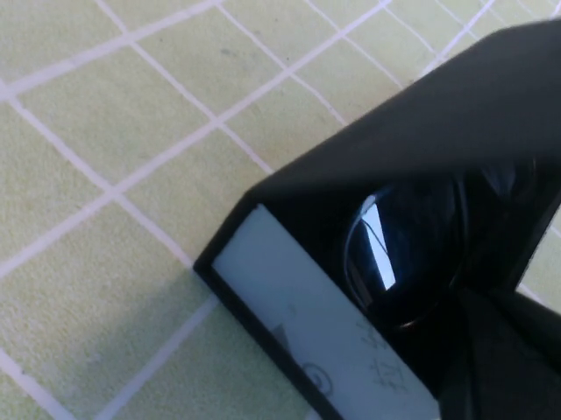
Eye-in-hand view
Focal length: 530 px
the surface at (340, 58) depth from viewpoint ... 22 centimetres
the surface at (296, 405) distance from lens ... 13 centimetres
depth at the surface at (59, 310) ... 12 centimetres
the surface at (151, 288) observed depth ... 13 centimetres
